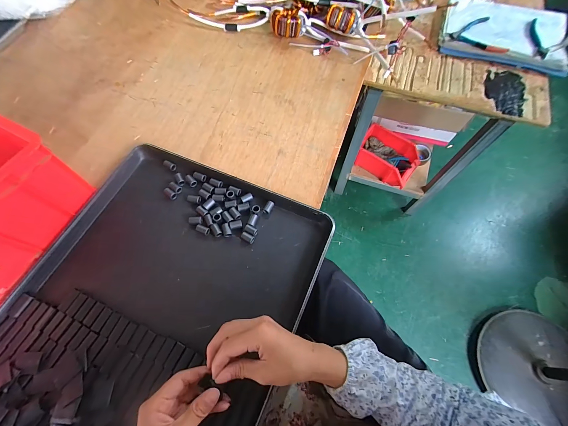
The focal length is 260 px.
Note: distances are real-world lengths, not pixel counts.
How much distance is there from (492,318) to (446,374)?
0.32m

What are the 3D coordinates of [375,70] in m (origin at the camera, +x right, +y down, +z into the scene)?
(0.240, -0.373, 0.678)

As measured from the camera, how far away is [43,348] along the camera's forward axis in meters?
0.35

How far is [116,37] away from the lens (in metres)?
0.67

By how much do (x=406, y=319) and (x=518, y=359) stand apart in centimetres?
45.5

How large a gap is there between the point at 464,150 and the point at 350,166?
0.39 meters

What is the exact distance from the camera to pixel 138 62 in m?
0.62

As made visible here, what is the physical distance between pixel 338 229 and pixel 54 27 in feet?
3.85

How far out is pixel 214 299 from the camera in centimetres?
39.0

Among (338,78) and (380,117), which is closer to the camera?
(338,78)

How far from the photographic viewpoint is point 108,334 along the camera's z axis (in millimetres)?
364

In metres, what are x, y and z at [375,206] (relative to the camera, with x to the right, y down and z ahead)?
(0.449, -0.034, 1.264)

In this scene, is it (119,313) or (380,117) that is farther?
(380,117)

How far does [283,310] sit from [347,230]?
902 mm

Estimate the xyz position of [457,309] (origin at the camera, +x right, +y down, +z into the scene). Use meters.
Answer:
(0.777, 0.431, 1.155)

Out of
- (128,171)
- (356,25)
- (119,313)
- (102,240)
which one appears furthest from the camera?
(356,25)

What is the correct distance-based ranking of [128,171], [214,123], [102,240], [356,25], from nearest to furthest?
[102,240] → [128,171] → [214,123] → [356,25]

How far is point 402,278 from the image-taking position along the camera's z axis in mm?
1161

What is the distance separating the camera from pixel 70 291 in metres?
0.39

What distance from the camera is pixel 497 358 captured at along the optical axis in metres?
1.04

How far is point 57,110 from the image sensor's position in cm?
56.8

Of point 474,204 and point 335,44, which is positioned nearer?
point 335,44

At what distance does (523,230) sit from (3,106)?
6.662 ft
